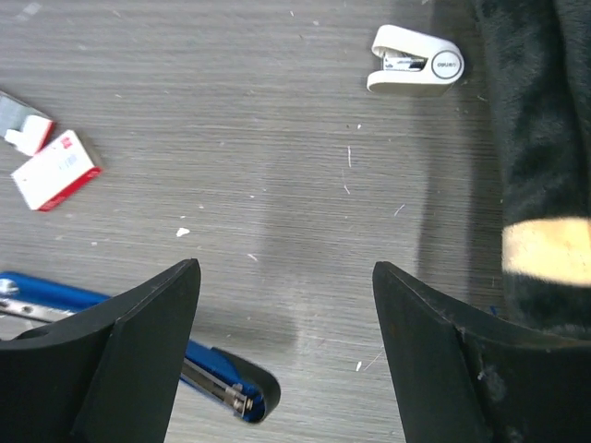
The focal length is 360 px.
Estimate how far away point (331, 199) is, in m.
0.29
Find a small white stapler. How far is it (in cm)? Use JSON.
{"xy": [421, 64], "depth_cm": 26.2}
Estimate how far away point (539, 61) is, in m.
0.17
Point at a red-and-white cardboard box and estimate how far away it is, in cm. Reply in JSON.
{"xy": [66, 163], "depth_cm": 30.1}
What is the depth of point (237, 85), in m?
0.30
